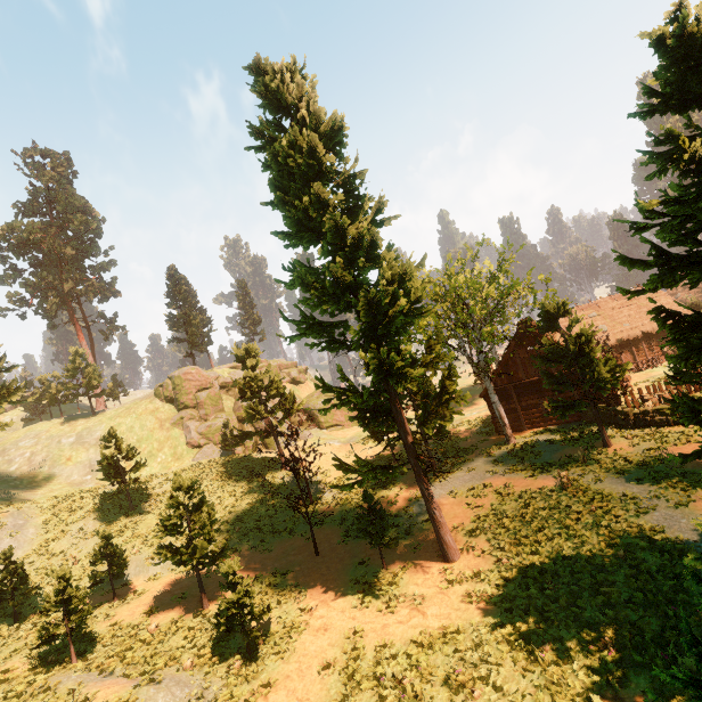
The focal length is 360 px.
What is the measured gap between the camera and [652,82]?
30.6 feet

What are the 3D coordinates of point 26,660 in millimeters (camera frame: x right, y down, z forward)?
(-12923, 12311, 14703)

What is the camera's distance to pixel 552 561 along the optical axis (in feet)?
45.1

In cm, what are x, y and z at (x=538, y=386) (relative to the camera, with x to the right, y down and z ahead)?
(1405, 263, 2716)

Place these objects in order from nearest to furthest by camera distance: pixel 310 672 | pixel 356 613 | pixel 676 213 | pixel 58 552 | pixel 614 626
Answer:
pixel 676 213, pixel 614 626, pixel 310 672, pixel 356 613, pixel 58 552

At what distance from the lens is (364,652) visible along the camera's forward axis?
1278 centimetres

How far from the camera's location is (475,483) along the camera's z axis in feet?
69.9

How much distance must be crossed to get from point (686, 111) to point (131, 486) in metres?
38.4

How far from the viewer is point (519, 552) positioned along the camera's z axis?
589 inches

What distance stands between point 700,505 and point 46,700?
23.4 meters

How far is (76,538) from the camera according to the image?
24476 millimetres

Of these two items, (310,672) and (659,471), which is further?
(659,471)

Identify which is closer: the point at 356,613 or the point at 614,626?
the point at 614,626

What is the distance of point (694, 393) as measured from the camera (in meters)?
24.1

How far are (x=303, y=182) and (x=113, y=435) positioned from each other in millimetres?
23173

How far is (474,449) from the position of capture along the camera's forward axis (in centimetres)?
2677

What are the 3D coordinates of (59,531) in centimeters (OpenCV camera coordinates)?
(-1977, 1222, 2501)

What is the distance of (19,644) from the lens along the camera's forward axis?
1597 cm

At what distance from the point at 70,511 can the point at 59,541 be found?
3362 millimetres

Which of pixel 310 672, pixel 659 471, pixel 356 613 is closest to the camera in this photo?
pixel 310 672

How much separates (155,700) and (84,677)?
3.40 meters

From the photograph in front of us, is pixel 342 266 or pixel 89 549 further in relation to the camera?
pixel 89 549

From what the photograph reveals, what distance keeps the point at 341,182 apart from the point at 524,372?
19986 mm
